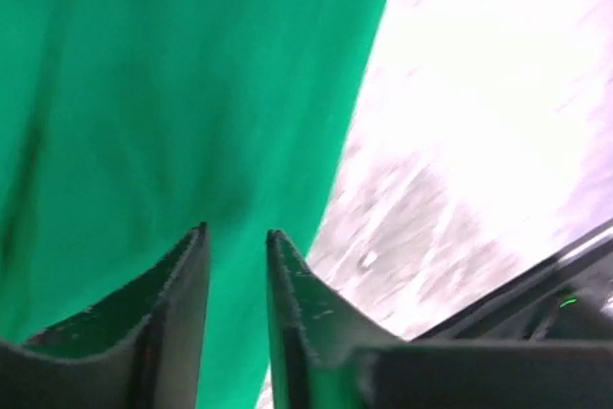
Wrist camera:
Are my fingertips within 30 millimeters of the green cloth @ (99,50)?
a. No
b. Yes
a
